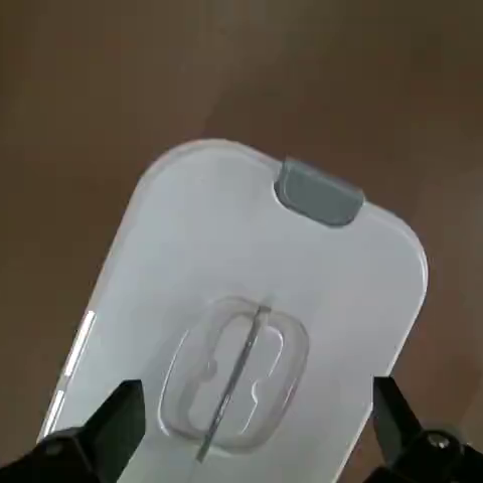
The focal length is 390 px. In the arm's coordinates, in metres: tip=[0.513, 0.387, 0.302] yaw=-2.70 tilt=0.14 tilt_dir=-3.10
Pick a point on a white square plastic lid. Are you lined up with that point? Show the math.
White square plastic lid: at (206, 236)
Where the gripper would land: (248, 285)
Gap right in the picture ≈ -0.029 m
Gap up in the picture ≈ 0.038 m
Picture right, in the arm's axes = (cos(yaw), sin(yaw)) = (cos(-2.70), sin(-2.70)) = (-0.904, -0.427)
Picture up, in the arm's axes = (-sin(yaw), cos(yaw)) = (0.427, -0.904)
Move = gap right · picture right + gap up · picture up = -0.029 · (-0.904, -0.427) + 0.038 · (0.427, -0.904) = (0.042, -0.022) m
Target = tip + move = (0.513, 0.387) + (0.042, -0.022) = (0.555, 0.365) m
Distance to move = √(0.042² + (-0.022)²) = 0.047 m
Lined up (within 0.02 m)? 0.047 ≥ 0.02, so no
